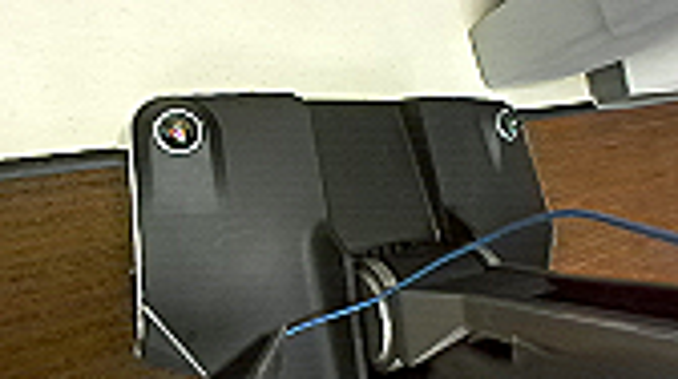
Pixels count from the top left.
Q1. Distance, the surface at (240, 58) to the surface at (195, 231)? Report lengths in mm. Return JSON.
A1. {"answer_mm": 461}

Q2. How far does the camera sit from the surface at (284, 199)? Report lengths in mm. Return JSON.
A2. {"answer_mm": 466}

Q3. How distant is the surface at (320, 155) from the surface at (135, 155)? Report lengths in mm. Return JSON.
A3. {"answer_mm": 239}

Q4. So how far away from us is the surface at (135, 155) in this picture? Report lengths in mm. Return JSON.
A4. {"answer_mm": 411}

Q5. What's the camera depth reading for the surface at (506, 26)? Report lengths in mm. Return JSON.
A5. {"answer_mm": 922}

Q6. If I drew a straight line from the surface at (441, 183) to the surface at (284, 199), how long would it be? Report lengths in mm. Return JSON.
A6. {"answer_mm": 253}

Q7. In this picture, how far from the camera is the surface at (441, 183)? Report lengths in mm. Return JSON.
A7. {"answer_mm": 570}

